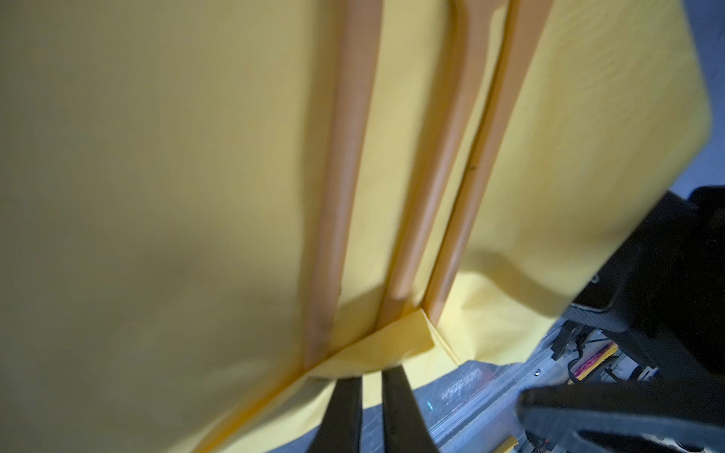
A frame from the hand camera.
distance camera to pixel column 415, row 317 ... 94mm
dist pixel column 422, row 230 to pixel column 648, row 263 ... 108mm
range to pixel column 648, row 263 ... 108mm
